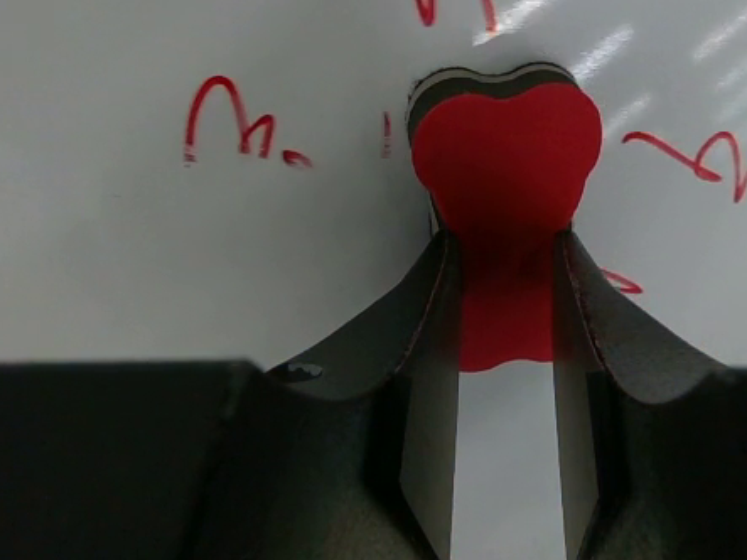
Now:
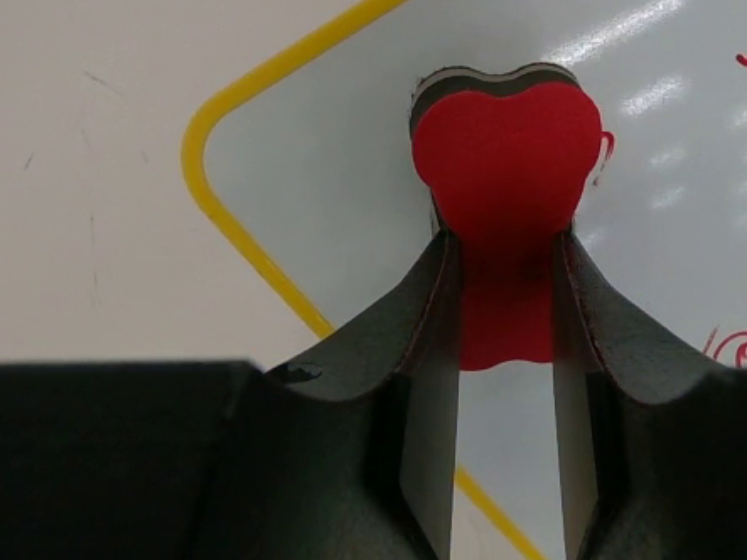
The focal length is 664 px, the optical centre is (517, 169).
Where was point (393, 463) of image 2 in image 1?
on the gripper
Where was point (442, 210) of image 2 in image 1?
moved
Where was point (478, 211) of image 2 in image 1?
moved
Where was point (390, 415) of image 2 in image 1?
on the gripper
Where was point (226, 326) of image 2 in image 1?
hidden
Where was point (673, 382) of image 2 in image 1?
on the gripper
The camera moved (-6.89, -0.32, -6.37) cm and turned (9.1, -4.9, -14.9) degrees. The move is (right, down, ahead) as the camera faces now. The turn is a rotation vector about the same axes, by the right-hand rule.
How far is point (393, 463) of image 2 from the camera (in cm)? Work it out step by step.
In image 1: it moves with the camera, so can't triangulate
Depth by eye ≈ 6.7 cm
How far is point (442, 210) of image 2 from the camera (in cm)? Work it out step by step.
In image 1: it moved, so can't triangulate
Depth by eye ≈ 13.6 cm
